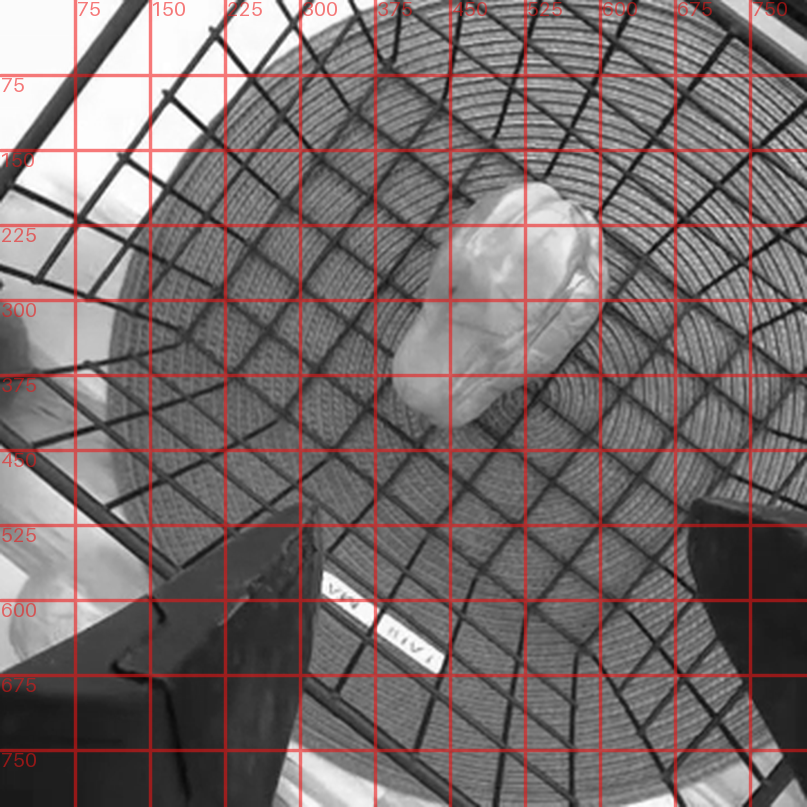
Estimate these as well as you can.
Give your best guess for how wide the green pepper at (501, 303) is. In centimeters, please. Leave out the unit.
6.5
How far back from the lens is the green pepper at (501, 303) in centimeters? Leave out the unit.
26.9
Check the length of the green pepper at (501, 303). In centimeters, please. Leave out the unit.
10.0
